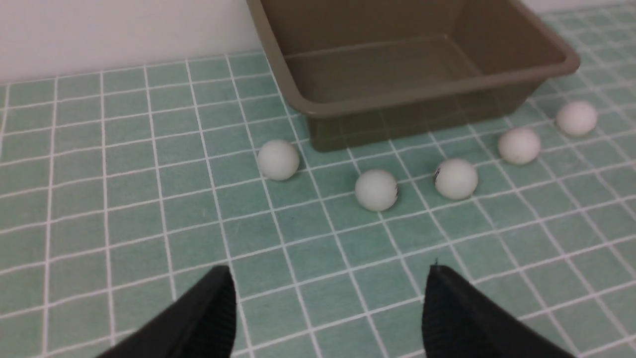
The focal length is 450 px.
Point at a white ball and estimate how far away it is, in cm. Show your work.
Location: (279, 160)
Edge pixels: (257, 160), (299, 160)
Apparent span = 299 - 257 = 42 px
Actual span ≈ 3.9 cm
Depth = focal length × actual span / apparent span = 450 × 3.9 / 42 = 41.8 cm
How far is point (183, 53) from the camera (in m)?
0.54
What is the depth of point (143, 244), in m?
0.39
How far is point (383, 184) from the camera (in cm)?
40.2
